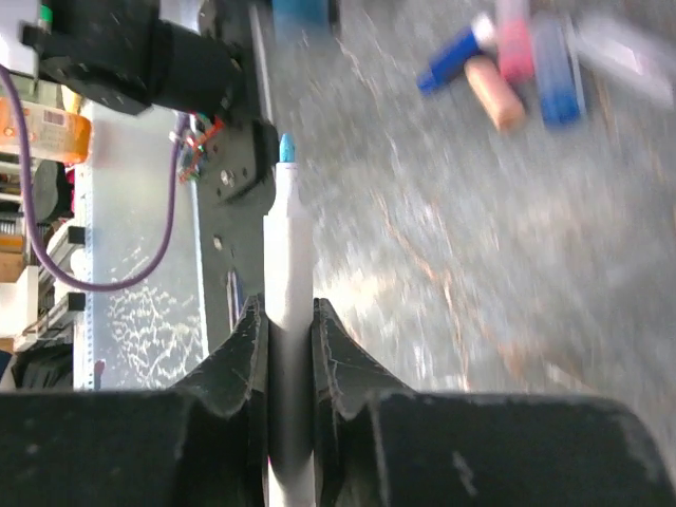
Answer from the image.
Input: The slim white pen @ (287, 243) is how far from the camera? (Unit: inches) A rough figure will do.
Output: It's roughly 4 inches from the lens.
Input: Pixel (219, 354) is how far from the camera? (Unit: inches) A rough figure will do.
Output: It's roughly 4 inches from the lens.
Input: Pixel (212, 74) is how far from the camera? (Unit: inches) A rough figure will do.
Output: It's roughly 13 inches from the lens.
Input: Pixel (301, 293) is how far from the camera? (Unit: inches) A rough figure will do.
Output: It's roughly 5 inches from the lens.
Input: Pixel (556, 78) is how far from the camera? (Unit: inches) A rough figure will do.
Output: It's roughly 7 inches from the lens.
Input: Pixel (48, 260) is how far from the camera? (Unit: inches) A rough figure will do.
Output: It's roughly 13 inches from the lens.
